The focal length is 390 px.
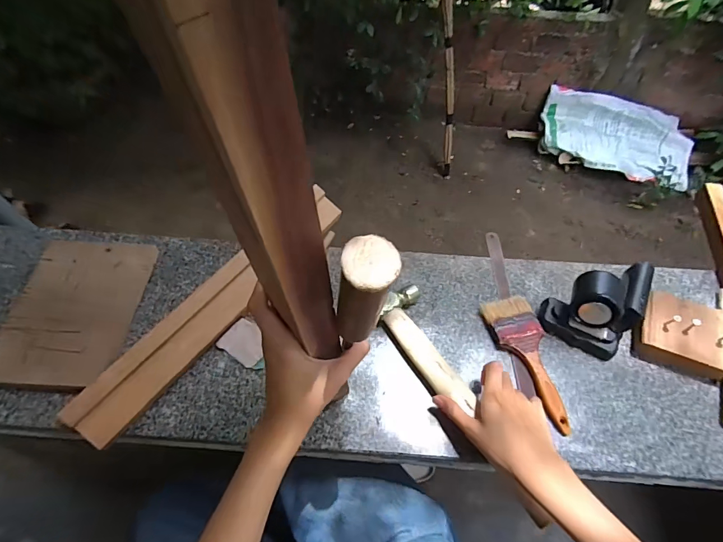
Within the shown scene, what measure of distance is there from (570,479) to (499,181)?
6.425 ft

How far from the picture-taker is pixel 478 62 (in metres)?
2.023

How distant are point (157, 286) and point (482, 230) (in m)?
1.695

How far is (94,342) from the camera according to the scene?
527 mm

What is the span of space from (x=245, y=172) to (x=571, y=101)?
246.3cm

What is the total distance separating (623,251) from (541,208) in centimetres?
44.1

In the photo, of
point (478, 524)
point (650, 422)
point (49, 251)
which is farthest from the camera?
point (478, 524)

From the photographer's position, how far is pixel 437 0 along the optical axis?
169.2cm

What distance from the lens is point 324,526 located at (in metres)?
0.500

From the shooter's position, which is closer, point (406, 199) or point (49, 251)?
point (49, 251)

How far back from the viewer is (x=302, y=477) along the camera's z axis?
552mm

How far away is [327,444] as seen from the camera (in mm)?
472

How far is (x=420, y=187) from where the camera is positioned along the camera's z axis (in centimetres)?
209.8

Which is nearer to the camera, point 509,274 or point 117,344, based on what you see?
point 117,344

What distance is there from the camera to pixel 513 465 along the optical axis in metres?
0.389

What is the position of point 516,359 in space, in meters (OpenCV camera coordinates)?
(0.208, 0.119, 0.528)

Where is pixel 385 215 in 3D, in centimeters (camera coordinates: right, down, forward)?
(12.0, -28.1, 197.8)

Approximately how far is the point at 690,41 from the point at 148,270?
2.555 metres

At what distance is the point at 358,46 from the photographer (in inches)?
70.35

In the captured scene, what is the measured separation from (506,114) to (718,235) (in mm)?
1810

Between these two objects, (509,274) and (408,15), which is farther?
(408,15)

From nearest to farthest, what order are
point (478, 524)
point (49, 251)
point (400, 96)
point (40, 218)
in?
point (49, 251)
point (478, 524)
point (40, 218)
point (400, 96)

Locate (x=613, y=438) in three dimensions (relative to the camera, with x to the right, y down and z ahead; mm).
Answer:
(309, 205, 480)
